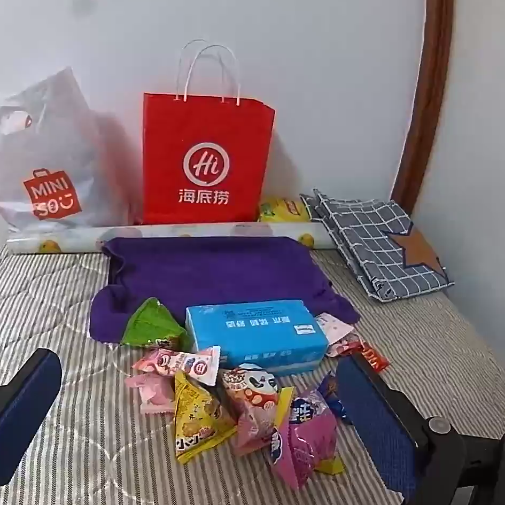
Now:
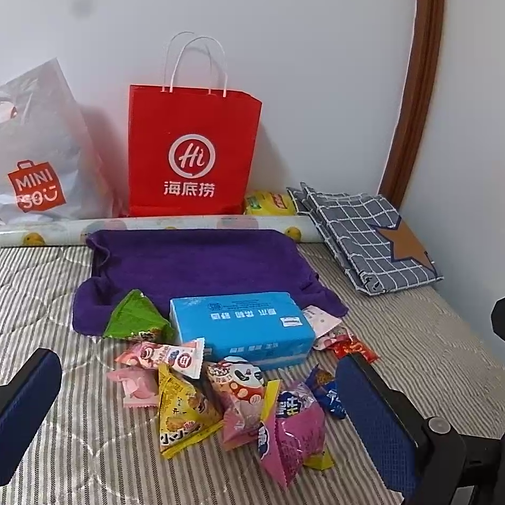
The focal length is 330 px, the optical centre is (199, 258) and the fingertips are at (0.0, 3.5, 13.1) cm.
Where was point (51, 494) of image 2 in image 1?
[68, 497]
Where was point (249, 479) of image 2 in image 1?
[262, 483]
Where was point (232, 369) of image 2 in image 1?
[247, 376]
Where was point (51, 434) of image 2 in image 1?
[68, 439]
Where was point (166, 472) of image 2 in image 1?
[181, 476]
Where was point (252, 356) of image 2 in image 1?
[266, 363]
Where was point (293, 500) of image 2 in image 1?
[304, 504]
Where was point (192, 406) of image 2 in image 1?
[208, 413]
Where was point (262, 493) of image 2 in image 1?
[274, 497]
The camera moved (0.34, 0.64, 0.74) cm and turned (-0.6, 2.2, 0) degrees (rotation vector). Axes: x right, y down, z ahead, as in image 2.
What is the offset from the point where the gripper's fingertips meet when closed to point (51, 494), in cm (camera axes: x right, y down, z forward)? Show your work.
In image 1: (68, 497)
Lens distortion: too large to triangulate
Estimated depth ≈ 21.5 cm
Right of the camera ≈ -13.1 cm
Down from the camera ≈ 21.0 cm
From the fingertips = (right, down, depth) - fingertips = (-13.1, 21.0, 21.5) - (0.0, 3.5, 13.1) = (-13.1, 17.5, 8.4) cm
If I closed now, would that point be between the fingertips? no
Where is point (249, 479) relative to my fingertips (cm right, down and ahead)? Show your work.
In image 1: (262, 483)
Lens distortion: too large to triangulate
Estimated depth ≈ 25.5 cm
Right of the camera ≈ 4.7 cm
Down from the camera ≈ 20.6 cm
From the fingertips = (right, down, depth) - fingertips = (4.7, 20.6, 25.5) - (0.0, 3.5, 13.1) = (4.7, 17.1, 12.4) cm
If I closed now, would that point be between the fingertips? no
